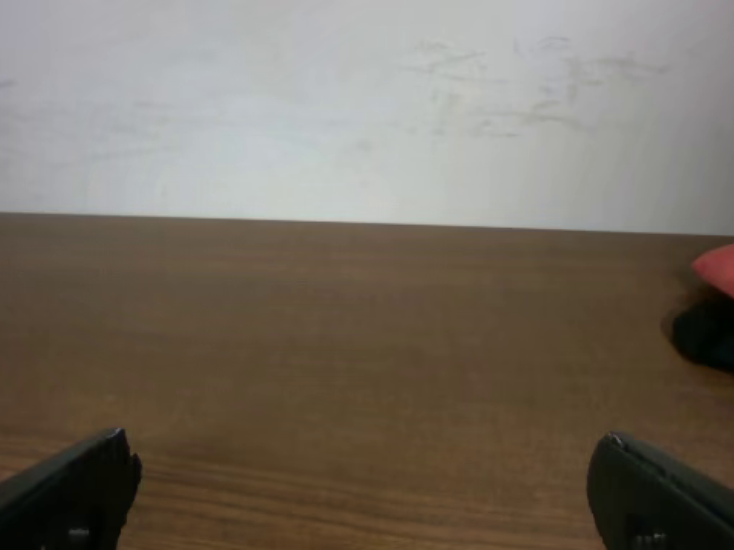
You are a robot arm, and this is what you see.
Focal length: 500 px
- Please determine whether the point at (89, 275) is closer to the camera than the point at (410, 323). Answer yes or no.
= No
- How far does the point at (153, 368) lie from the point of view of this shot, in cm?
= 38.9
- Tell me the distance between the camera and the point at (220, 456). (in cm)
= 31.3
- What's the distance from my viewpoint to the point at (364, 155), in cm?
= 59.3
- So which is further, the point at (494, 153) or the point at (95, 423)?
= point at (494, 153)
